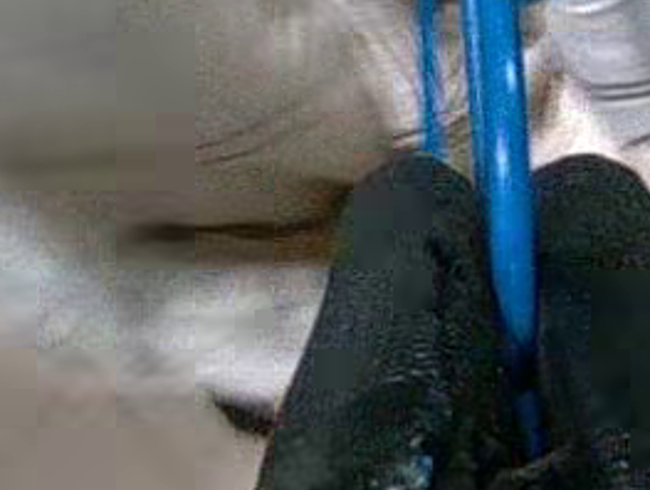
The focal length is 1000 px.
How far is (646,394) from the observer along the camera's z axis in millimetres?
63

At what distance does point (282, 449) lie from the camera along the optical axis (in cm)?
6.6

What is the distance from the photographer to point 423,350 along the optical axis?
2.60 inches

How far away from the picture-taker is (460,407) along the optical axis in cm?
6.3

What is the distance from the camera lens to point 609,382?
2.52 inches

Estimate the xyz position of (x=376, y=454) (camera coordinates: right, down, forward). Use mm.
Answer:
(3, 12, 61)

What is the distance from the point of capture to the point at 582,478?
0.060m

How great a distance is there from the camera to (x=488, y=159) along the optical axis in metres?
0.081

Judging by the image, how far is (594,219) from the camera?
0.077 metres

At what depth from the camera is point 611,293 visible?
0.229 ft

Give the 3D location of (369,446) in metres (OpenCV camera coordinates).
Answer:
(0.003, 0.012, 0.061)

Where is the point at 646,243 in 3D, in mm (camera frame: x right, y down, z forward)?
(25, 0, 75)
